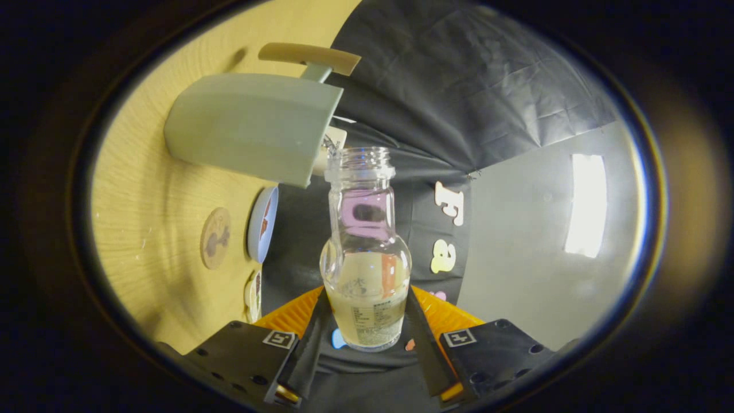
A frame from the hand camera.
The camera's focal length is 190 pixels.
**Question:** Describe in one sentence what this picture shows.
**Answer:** A fisheye view shows a gripper around a clear, open-topped bottle, with a pale grey-green container, a wooden surface, black sheeting and colourful letter shapes around it.

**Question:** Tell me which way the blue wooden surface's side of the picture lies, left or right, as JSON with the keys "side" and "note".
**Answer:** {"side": "left", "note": "The wooden surface is yellowish tan, not blue."}

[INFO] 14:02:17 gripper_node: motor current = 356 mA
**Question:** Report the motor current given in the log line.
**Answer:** The logged motor current is 356 mA.

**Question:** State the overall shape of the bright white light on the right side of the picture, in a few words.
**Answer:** A long, narrow rectangle

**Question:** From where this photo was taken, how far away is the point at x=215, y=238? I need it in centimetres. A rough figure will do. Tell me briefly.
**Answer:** About 18 cm from the camera.

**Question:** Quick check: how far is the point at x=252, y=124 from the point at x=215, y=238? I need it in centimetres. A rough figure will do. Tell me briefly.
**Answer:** 20 cm

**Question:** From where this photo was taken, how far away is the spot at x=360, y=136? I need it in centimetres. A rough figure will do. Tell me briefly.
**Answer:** Around 102 cm.

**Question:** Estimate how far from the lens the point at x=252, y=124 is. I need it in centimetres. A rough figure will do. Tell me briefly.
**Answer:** I'd estimate 7 cm.

